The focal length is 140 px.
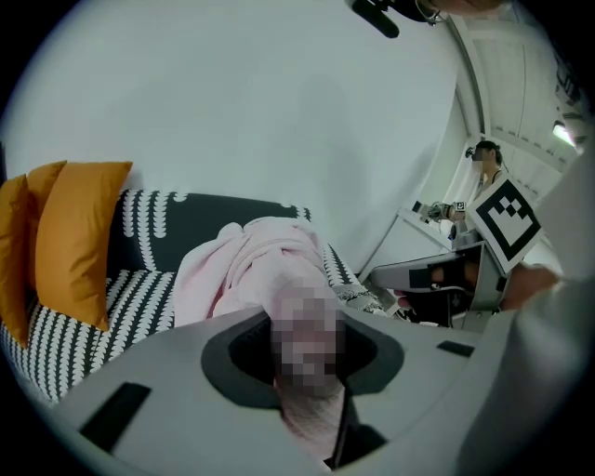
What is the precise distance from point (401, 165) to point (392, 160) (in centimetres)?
11.9

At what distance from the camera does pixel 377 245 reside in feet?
3.840

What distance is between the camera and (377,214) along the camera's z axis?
911 mm

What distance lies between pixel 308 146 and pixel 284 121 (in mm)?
130

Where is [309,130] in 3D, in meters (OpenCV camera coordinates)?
(0.038, -0.405, 0.462)

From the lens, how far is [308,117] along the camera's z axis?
16.96 inches

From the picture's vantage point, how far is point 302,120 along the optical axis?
43.0 centimetres

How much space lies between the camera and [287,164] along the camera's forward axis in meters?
0.509

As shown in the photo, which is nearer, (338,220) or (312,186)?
(312,186)

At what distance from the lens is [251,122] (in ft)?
1.240

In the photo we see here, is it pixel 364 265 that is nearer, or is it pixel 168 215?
pixel 168 215

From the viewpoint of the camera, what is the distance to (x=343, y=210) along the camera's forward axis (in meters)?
0.758

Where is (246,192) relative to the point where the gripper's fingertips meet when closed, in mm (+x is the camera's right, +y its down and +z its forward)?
(-209, -220, 398)

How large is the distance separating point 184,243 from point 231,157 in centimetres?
34.0

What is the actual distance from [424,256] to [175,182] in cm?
145.3

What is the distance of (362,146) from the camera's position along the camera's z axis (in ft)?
1.885

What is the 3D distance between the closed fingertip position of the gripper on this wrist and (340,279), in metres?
0.354

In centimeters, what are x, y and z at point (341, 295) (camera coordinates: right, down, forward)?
(12.4, 17.3, 38.3)

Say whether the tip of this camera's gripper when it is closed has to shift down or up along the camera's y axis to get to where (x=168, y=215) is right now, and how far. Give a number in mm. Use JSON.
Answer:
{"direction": "up", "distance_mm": 123}

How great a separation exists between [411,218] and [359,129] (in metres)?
0.778

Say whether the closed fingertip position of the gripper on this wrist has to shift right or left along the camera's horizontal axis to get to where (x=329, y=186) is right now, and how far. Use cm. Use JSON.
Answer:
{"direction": "right", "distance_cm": 13.6}

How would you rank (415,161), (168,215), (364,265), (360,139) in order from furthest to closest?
(364,265) > (415,161) > (360,139) > (168,215)

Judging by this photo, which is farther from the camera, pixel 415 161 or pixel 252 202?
pixel 415 161

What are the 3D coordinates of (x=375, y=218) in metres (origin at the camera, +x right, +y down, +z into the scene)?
(0.537, -0.130, 0.920)

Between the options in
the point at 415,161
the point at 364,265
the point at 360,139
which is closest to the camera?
the point at 360,139

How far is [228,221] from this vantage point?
18.43 inches

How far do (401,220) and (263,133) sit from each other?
113.9cm
